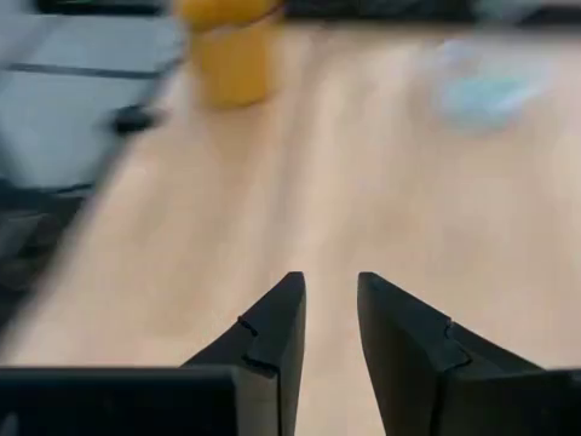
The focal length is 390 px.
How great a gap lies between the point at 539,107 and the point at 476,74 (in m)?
0.082

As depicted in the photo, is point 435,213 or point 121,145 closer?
point 435,213

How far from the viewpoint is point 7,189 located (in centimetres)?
37.2

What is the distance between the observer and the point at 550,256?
31.4 centimetres

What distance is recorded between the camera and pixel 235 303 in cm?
29.7

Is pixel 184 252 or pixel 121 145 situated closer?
pixel 184 252

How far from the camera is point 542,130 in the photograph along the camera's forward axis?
406 millimetres

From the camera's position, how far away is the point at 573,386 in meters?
0.035

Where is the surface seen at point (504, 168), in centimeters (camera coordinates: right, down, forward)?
(20.6, -4.7, 37.4)

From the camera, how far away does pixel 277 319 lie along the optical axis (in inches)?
2.97

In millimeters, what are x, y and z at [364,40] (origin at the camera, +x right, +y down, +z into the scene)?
(100, -238, 524)

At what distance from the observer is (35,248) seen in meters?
0.308

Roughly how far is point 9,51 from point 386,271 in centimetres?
59.7

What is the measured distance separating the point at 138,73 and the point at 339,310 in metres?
0.404

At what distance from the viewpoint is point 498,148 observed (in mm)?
391

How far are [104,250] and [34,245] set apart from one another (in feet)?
0.168

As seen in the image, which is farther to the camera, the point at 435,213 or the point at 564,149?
the point at 564,149
